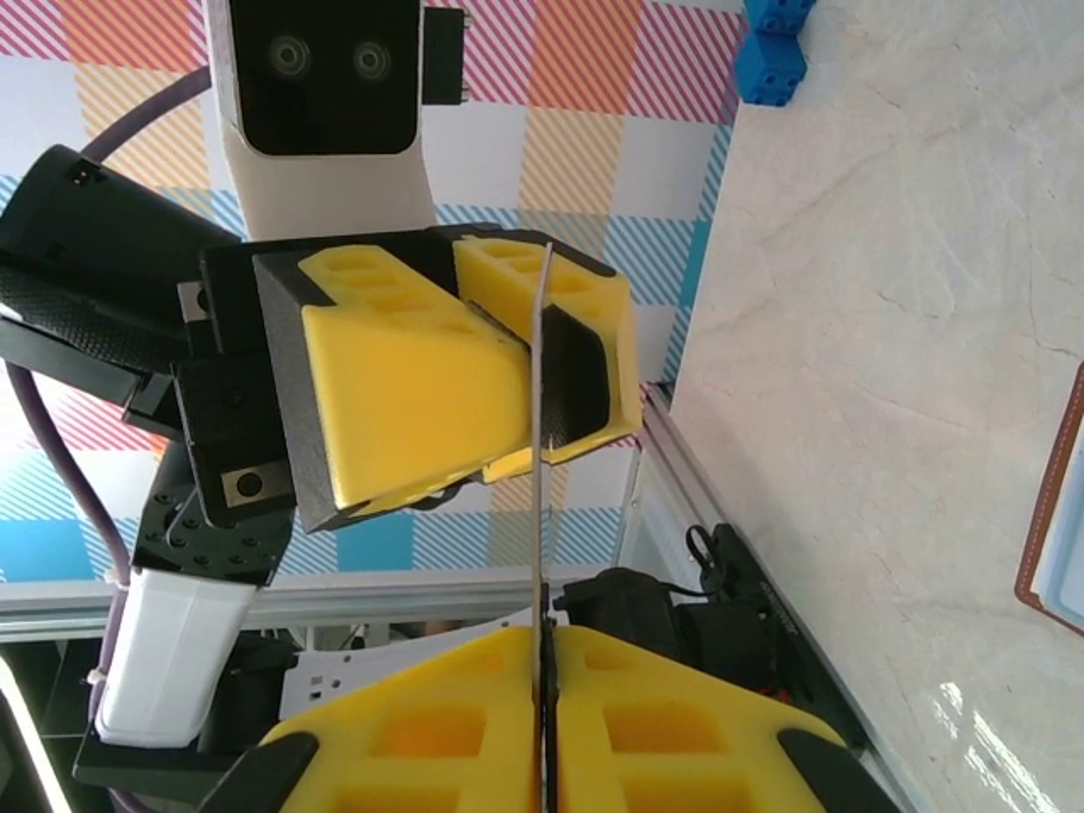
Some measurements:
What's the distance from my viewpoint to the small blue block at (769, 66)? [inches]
around 17.2 in
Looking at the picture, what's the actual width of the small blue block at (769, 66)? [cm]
around 4.9 cm
